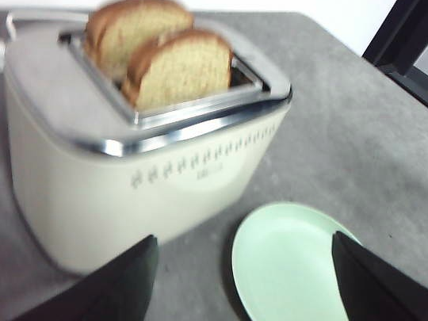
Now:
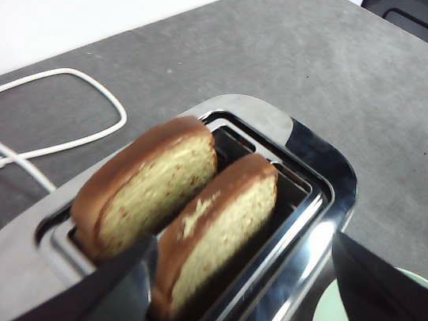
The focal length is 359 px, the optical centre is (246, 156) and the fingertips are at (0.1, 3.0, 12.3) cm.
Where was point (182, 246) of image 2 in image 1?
[154, 48]
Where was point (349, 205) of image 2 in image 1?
[281, 98]
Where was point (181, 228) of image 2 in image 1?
[156, 40]
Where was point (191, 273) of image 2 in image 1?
[156, 79]
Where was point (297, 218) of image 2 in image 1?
[241, 90]
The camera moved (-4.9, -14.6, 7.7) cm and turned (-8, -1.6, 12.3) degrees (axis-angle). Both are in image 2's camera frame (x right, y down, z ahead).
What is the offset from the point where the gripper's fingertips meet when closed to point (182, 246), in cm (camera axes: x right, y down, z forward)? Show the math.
Same point in image 1: (154, 48)
Lens distortion: small
Without the rotation = (154, 48) rotated by (8, 1.6, -12.3) degrees = (133, 15)
Parallax in y = 15 − 246 = -231 px
Pixels from centre = 15 − 156 = -141 px
Depth = (focal length × move down − pixels from centre × move ahead) / parallax = (359 × (-14.6) − (-141) × 7.7) / (-231) = (-5241.4 − (-1085.7)) / (-231) = -4155.7 / (-231) = 18.0 cm
Right of the camera = (x − centre x) × depth / focal length = (182 − 246) × 18.0 / 359 = -3.2 cm
Down from the camera = (y − centre y) × depth / focal length = (246 − 156) × 18.0 / 359 = 4.5 cm
Offset = (right, down, depth) − fingertips = (-3.2, 4.5, 18.0) − (0.1, 3.0, 12.3) = (-3.3, 1.5, 5.7) cm
If I closed now, would that point be between the fingertips? no
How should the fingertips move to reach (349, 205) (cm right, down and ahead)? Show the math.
Same point in image 1: (281, 98)
Lens distortion: small
Without the rotation = (281, 98) rotated by (8, 1.6, -12.3) degrees = (273, 38)
Parallax in y = 38 − 205 = -167 px
Pixels from centre = 38 − 156 = -118 px
Depth = (focal length × move down − pixels from centre × move ahead) / parallax = (359 × (-14.6) − (-118) × 7.7) / (-167) = (-5241.4 − (-908.6)) / (-167) = -4332.8 / (-167) = 25.9 cm
Right of the camera = (x − centre x) × depth / focal length = (349 − 246) × 25.9 / 359 = 7.4 cm
Down from the camera = (y − centre y) × depth / focal length = (205 − 156) × 25.9 / 359 = 3.5 cm
Offset = (right, down, depth) − fingertips = (7.4, 3.5, 25.9) − (0.1, 3.0, 12.3) = (7.3, 0.5, 13.6) cm
If I closed now, would that point be between the fingertips? no
